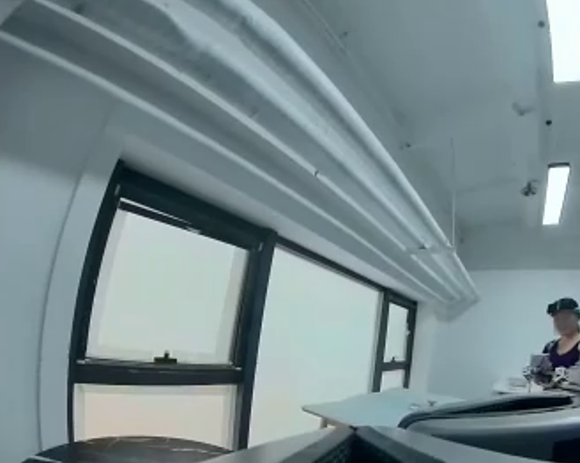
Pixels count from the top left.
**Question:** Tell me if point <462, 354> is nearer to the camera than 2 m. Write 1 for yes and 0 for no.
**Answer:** 0

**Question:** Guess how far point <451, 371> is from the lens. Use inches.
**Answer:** 117.0 in

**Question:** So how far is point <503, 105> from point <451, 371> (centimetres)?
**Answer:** 338.3 cm

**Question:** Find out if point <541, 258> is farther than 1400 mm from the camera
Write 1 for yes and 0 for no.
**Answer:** 1

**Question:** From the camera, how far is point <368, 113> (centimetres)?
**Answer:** 202.5 cm

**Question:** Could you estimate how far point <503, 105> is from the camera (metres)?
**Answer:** 1.843 m

